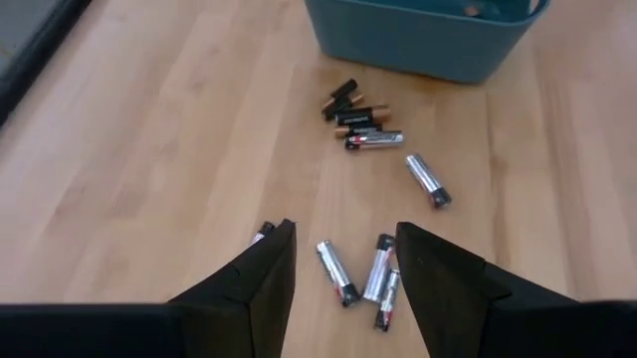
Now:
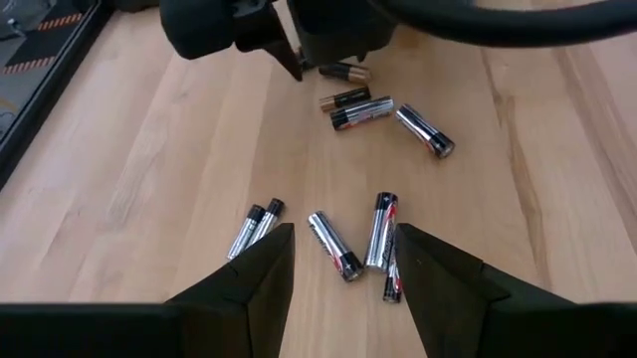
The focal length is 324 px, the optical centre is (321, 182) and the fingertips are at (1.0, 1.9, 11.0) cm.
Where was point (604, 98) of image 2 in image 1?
[575, 180]
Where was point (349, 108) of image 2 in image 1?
[361, 135]
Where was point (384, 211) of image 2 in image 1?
[384, 252]
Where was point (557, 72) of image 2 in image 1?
[545, 146]
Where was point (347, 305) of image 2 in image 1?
[343, 328]
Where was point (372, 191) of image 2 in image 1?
[375, 230]
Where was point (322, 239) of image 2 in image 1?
[328, 267]
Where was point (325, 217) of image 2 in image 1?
[332, 247]
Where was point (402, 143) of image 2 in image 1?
[405, 186]
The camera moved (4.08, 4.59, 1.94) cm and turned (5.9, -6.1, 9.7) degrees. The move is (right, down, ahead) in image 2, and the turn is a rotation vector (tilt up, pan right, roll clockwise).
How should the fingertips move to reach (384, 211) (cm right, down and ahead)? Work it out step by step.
Match in image 1: (384, 252)
Lens distortion: small
Corrected for the turn = (384, 252) rotated by (-5.9, 6.1, -9.7) degrees = (437, 275)
Shift in y = 275 - 211 = 64 px
Pixels from centre = 275 - 182 = 93 px
Depth = (focal length * move down - pixels from centre * move ahead) / shift = (324 * 4.59 - 93 * 1.94) / 64 = (1487.16 - 180.42) / 64 = 1306.74 / 64 = 20.4 cm
Right of the camera = (x - centre x) * depth / focal length = (384 - 321) * 20.4 / 324 = 4.0 cm
Down from the camera = (y - centre y) * depth / focal length = (211 - 182) * 20.4 / 324 = 1.8 cm
From the fingertips = (right, down, depth) - fingertips = (4.0, 1.8, 20.4) - (1.0, 1.9, 11.0) = (3.0, -0.1, 9.4) cm
Between the fingers? no
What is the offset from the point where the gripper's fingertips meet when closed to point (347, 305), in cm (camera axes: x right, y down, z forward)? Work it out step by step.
Match in image 1: (343, 328)
Lens distortion: small
Corrected for the turn = (343, 328) rotated by (-5.9, 6.1, -9.7) degrees = (409, 364)
Shift in x = 409 - 347 = 62 px
Pixels from centre = 409 - 321 = 88 px
Depth = (focal length * move right - pixels from centre * move ahead) / shift = (324 * 4.08 - 88 * 1.94) / 62 = (1321.92 - 170.72) / 62 = 1151.2 / 62 = 18.6 cm
Right of the camera = (x - centre x) * depth / focal length = (347 - 321) * 18.6 / 324 = 1.5 cm
Down from the camera = (y - centre y) * depth / focal length = (305 - 182) * 18.6 / 324 = 7.1 cm
From the fingertips = (right, down, depth) - fingertips = (1.5, 7.1, 18.6) - (1.0, 1.9, 11.0) = (0.5, 5.2, 7.6) cm
Between the fingers? no
